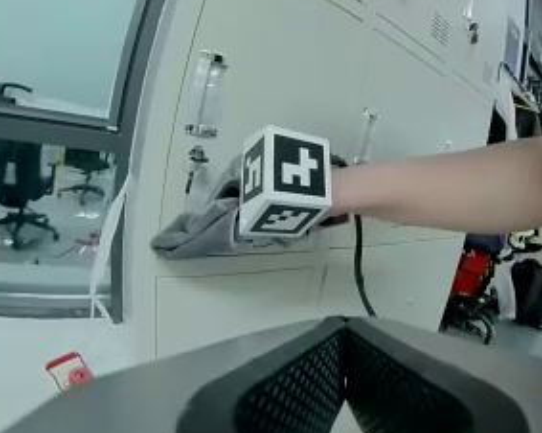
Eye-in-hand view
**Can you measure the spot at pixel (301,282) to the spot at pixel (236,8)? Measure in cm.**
45.1 centimeters

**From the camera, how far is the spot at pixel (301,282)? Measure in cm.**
52.3 centimeters

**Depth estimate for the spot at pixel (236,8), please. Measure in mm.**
337 millimeters

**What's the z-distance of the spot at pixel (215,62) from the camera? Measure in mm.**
354 millimeters

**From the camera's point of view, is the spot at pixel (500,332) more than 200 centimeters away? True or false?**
False

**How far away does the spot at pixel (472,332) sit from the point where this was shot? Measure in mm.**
1234 millimeters

